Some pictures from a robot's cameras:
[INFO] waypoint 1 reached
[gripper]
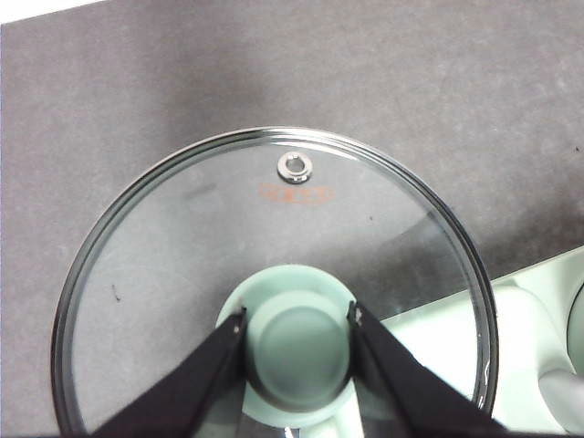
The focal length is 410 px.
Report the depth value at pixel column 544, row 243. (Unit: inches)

15.3 inches

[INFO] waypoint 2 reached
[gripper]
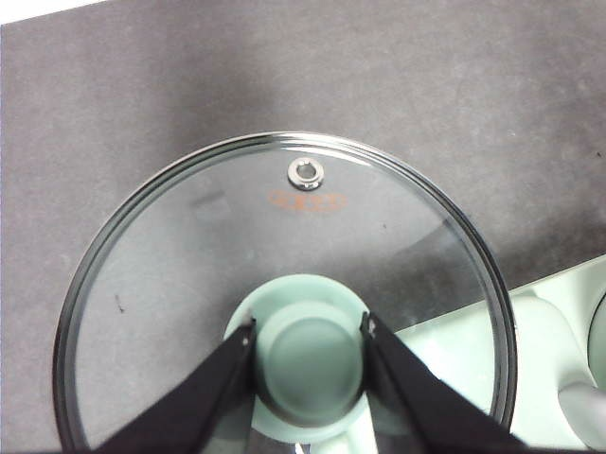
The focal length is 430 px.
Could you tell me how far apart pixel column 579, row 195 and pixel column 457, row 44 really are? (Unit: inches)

7.4 inches

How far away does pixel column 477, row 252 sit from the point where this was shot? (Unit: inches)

6.3 inches

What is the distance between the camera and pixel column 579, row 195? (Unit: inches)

15.8 inches

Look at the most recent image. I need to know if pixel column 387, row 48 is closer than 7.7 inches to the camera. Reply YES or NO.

NO

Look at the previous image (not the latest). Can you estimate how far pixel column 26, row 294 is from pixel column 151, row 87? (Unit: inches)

8.3 inches

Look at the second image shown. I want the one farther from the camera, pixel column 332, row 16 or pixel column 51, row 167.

pixel column 332, row 16

